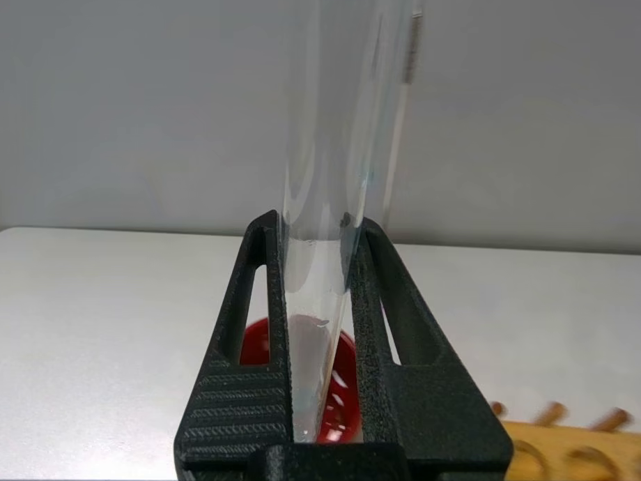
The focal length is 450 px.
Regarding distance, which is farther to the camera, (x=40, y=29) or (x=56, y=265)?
(x=56, y=265)

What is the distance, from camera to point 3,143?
1.166ft

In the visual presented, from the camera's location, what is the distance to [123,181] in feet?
1.261

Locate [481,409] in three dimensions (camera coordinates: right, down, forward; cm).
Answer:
(2.5, 2.7, 7.5)

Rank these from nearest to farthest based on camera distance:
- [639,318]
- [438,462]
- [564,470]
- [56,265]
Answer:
[438,462]
[564,470]
[639,318]
[56,265]

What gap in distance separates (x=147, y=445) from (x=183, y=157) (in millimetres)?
220

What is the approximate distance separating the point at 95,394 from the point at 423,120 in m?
0.317

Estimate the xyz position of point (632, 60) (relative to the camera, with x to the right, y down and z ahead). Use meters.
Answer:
(0.186, -0.108, 0.289)

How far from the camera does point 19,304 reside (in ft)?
1.235

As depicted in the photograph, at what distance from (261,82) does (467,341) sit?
0.800 ft

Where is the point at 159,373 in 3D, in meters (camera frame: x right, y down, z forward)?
(-0.125, 0.103, 0.337)

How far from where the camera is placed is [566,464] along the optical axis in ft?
0.706

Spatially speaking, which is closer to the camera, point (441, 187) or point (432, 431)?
point (432, 431)

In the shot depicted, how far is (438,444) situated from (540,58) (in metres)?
0.286

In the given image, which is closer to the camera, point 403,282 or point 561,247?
point 403,282

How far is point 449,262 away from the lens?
1.320ft

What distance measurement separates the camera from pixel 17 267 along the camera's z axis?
402 mm

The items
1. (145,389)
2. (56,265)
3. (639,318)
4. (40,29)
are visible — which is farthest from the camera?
(56,265)

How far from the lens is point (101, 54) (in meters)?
0.294

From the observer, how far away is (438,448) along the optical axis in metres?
0.068

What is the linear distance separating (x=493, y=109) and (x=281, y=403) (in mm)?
296

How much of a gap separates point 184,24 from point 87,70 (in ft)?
0.277

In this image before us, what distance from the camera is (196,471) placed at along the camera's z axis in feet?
0.220
